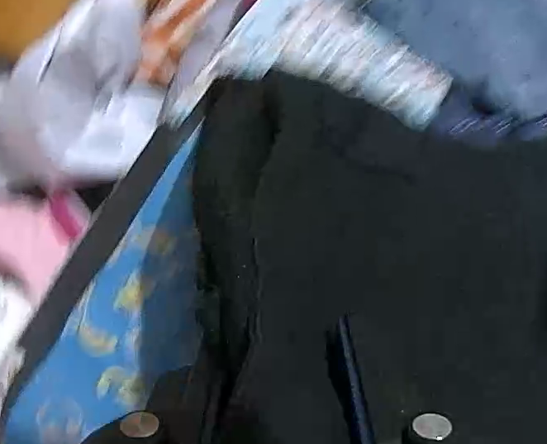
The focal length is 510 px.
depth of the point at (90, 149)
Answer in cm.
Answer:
30.0
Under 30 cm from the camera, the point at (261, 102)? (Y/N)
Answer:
Y.
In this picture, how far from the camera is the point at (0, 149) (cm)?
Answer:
32.3
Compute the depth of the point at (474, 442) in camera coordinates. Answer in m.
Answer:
0.072
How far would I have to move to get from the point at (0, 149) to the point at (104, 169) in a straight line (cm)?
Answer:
9.3
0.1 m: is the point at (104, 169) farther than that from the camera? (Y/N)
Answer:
Y.
